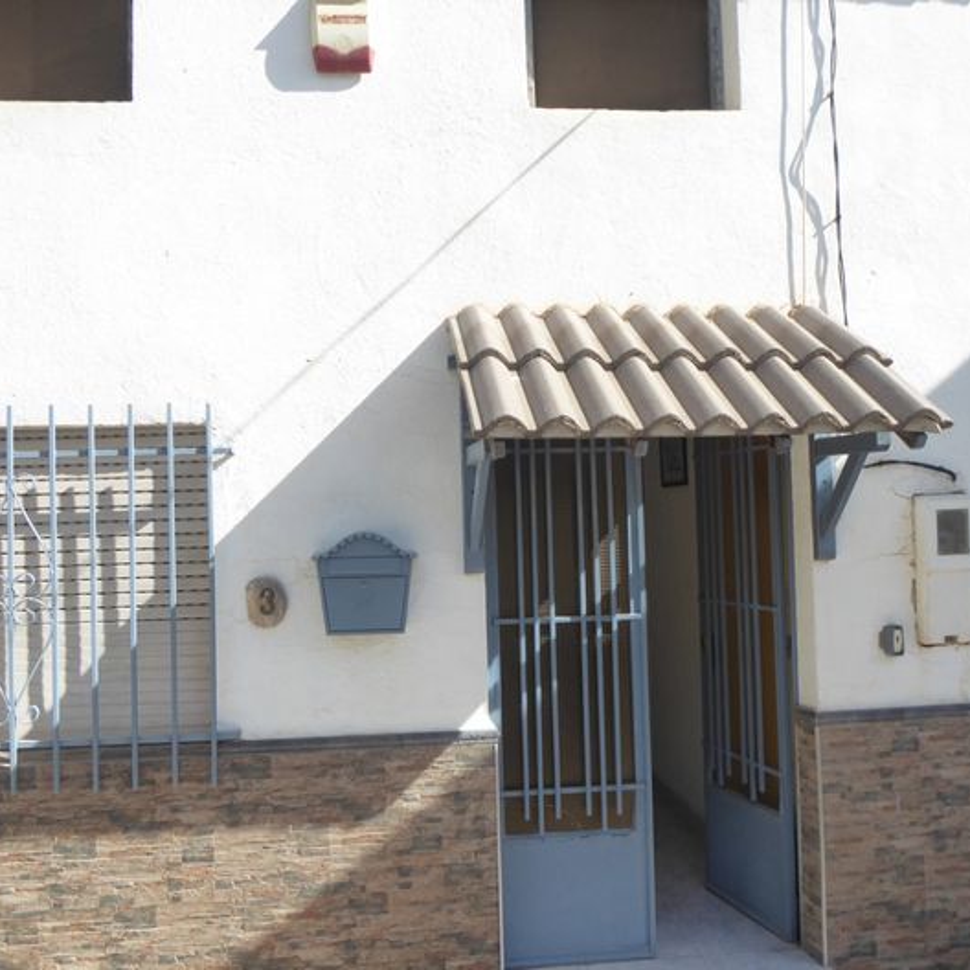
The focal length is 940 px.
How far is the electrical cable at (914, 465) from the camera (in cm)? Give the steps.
Opposite edges: (869, 462), (958, 477)
Actual size ≈ 33.9 cm
Size in the image = √((958 − 869)² + (477 − 462)²) = 90 px
Distance = focal length × actual size / size in the image = 940 × 33.9 / 90 = 354.1 cm
